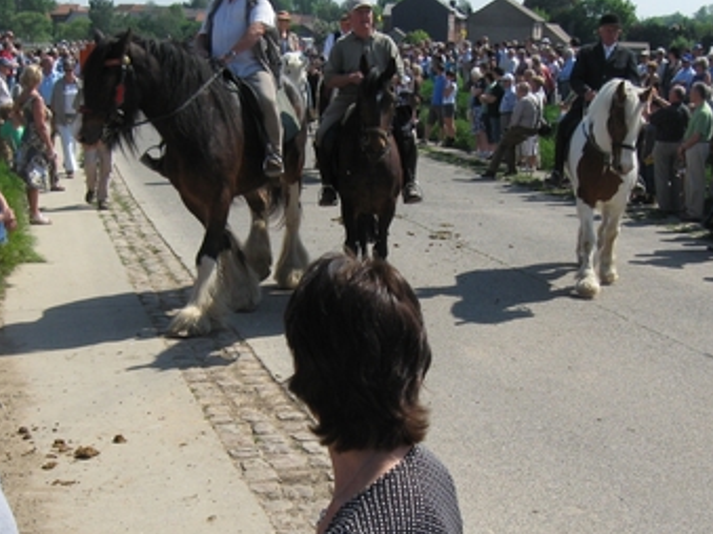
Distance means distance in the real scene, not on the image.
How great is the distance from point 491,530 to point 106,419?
9.34 ft

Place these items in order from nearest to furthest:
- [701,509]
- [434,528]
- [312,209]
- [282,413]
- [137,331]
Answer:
[434,528], [701,509], [282,413], [137,331], [312,209]

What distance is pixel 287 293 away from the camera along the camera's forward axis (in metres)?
11.7

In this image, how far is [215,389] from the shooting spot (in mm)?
8047

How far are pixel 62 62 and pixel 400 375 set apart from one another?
28534 millimetres

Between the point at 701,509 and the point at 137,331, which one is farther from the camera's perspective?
the point at 137,331

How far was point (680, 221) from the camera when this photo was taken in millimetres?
16756

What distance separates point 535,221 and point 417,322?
47.5ft

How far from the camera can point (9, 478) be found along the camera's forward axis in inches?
243

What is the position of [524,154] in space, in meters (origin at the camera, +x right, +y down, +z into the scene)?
(3.48, -2.32, 23.82)

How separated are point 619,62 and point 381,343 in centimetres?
1146

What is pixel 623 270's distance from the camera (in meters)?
12.9

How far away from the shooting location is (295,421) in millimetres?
7348

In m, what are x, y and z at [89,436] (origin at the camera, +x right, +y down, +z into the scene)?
(-1.64, 1.04, 6.96)

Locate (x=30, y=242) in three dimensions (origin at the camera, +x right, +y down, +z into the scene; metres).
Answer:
(-3.96, -0.29, 13.81)

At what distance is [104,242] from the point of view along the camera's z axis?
1451cm

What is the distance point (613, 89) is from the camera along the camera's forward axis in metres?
11.4

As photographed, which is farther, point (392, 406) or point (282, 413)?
point (282, 413)

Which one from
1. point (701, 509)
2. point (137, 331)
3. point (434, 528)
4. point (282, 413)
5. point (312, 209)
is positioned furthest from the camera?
point (312, 209)

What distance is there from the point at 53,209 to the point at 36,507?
40.7ft

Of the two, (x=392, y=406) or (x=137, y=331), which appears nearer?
(x=392, y=406)

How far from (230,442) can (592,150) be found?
20.2 ft

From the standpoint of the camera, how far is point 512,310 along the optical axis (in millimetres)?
10707
